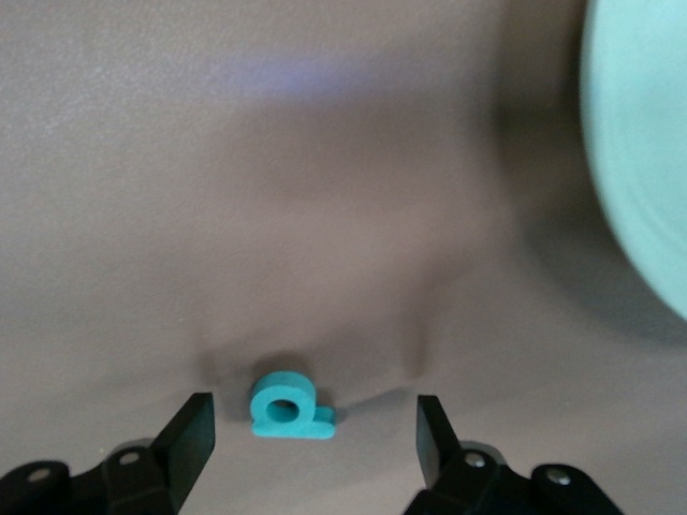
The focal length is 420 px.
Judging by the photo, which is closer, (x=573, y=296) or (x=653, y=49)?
(x=653, y=49)

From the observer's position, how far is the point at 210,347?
0.488ft

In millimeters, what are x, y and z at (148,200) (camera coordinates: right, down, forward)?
(-62, -19, 130)

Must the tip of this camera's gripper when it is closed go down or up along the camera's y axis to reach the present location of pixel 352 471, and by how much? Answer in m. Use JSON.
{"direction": "down", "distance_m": 0.029}

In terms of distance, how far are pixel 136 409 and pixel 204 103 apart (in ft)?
0.38

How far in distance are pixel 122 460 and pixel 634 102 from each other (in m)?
0.17

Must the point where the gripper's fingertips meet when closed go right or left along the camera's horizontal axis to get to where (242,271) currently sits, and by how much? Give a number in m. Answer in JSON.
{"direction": "left", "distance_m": 0.024}

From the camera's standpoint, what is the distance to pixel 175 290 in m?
0.14

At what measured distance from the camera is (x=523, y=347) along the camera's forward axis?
153mm

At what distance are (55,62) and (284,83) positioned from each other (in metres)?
0.06

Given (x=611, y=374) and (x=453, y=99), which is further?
(x=611, y=374)

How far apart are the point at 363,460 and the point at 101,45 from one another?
17.0cm

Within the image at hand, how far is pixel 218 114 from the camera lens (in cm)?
12.2

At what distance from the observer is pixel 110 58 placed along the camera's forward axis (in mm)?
116

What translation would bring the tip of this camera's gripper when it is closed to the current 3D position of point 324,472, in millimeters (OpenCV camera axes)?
(2, 29, 8)

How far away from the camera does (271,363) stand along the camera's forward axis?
152 millimetres

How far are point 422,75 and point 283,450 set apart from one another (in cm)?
14.6

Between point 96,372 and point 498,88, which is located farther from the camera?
point 96,372

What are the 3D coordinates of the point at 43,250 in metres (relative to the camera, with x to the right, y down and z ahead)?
(-0.098, -0.003, 0.134)

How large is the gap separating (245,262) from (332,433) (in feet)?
0.24

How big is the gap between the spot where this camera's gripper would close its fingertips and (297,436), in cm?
1.4

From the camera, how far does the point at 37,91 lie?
0.12 m

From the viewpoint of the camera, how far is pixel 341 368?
15.4 centimetres

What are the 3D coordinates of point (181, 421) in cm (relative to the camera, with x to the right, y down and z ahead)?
(-5.2, 5.1, 13.1)

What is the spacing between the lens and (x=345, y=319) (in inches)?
5.78
